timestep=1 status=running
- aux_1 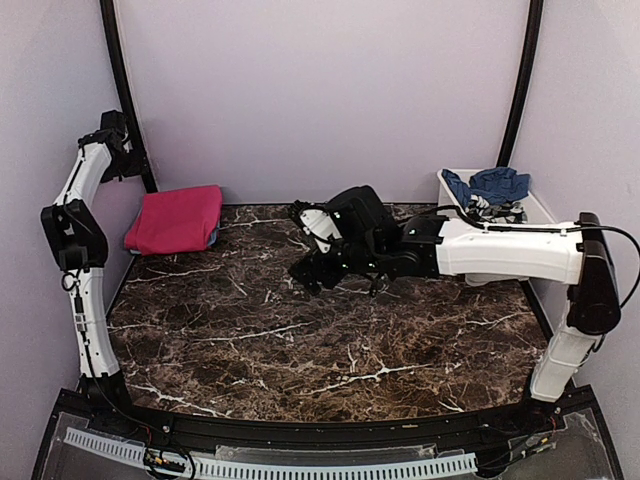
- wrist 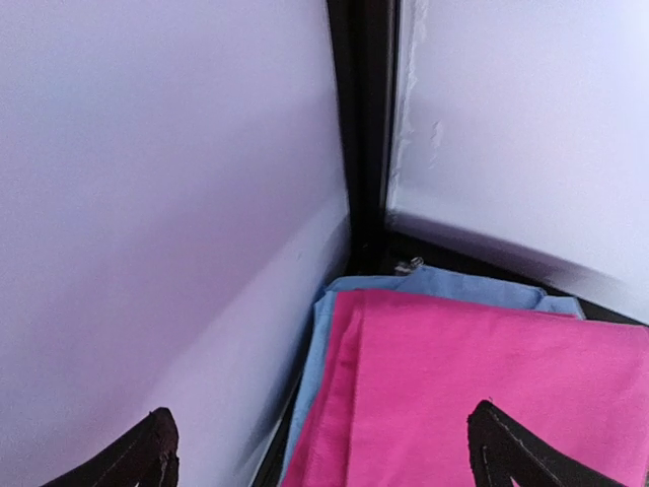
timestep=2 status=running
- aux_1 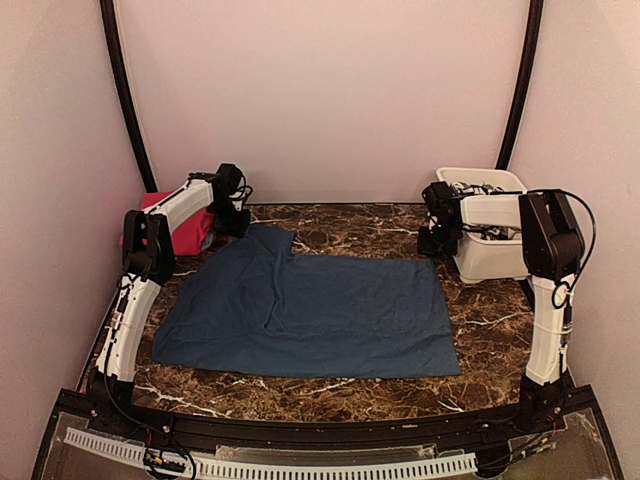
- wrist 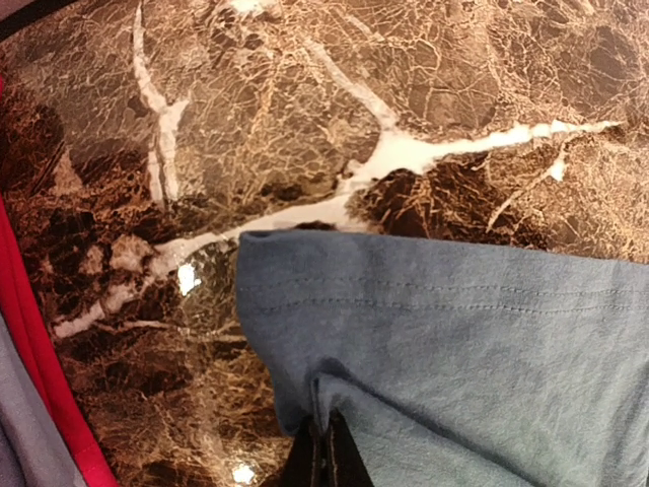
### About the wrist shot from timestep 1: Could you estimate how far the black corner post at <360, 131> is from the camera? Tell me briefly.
The camera is 8.5 in from the black corner post at <360, 131>.

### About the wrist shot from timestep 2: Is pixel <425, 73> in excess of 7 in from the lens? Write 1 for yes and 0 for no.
0

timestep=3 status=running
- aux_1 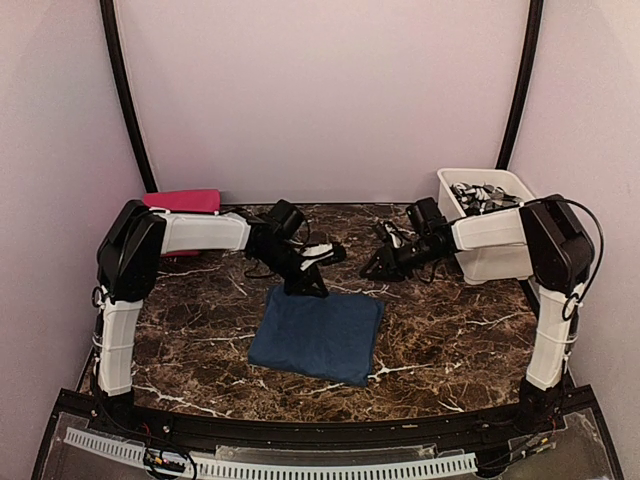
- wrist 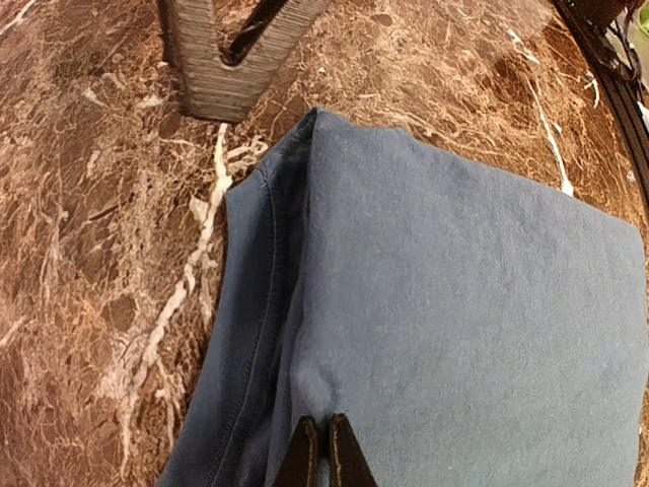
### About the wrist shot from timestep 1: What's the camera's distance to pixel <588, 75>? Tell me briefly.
Roughly 4.9 in.

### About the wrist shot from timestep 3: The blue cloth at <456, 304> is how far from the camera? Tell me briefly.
I'd say 4.9 in.

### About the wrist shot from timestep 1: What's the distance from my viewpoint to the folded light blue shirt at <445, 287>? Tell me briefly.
Roughly 10.8 in from the viewpoint.

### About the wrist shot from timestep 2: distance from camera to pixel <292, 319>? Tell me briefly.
Maybe 3.6 in.

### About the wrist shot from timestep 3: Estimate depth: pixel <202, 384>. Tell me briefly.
Around 4.9 in.

